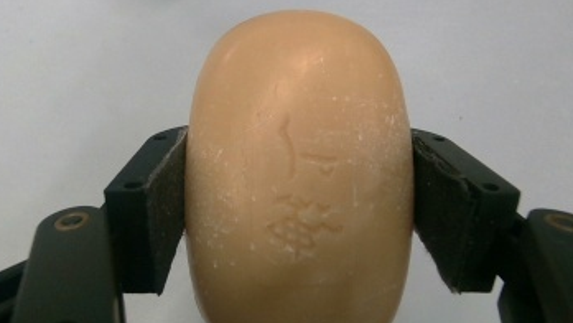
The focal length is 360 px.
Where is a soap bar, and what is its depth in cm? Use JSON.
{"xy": [300, 173], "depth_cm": 7.6}
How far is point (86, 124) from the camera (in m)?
0.20
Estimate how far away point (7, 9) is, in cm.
20.7
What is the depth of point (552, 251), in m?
0.06
